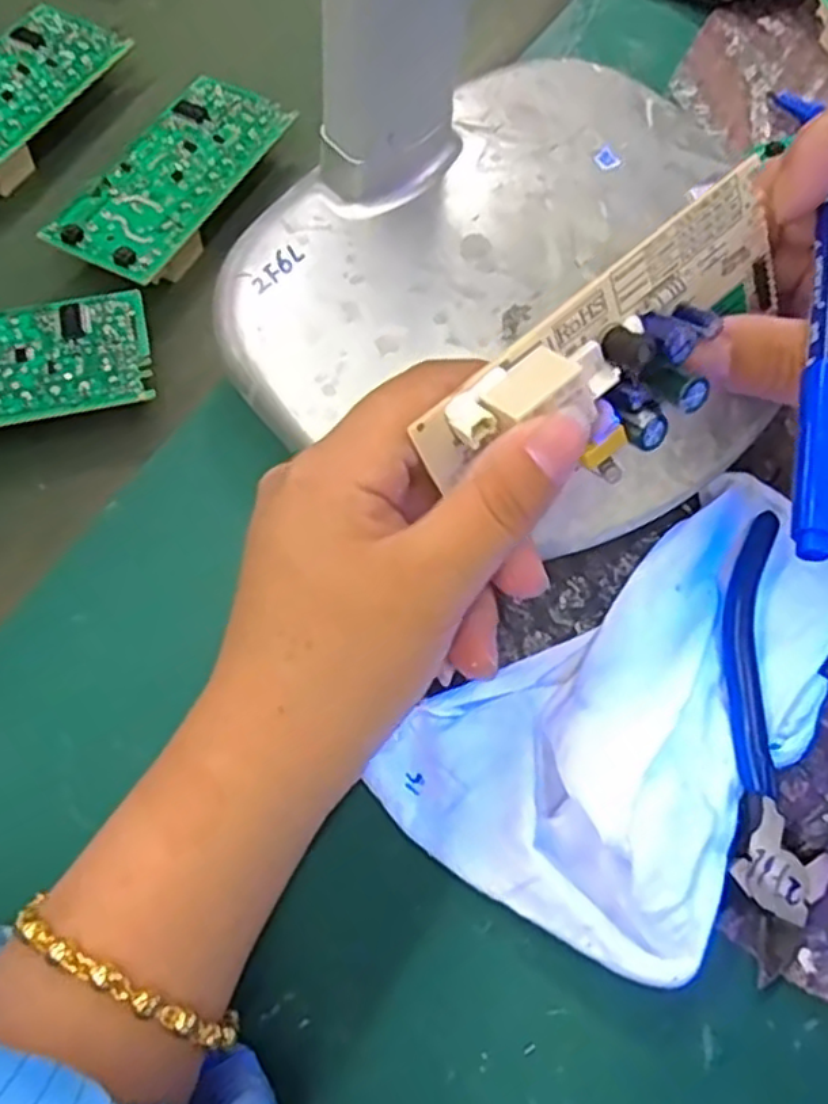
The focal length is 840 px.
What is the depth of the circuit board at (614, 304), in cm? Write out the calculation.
Endpoints: (437, 490), (766, 227)
Actual size ≈ 10.1 cm
Size in the image = √((766 − 437)² + (490 − 227)²) = 421 px
Depth = focal length × actual size / size in the image = 840 × 10.1 / 421 = 20.2 cm
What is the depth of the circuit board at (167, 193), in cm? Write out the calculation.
Endpoints: (91, 265), (265, 97)
Actual size ≈ 9.6 cm
Size in the image = √((265 − 91)² + (265 − 97)²) = 242 px
Depth = focal length × actual size / size in the image = 840 × 9.6 / 242 = 33.3 cm
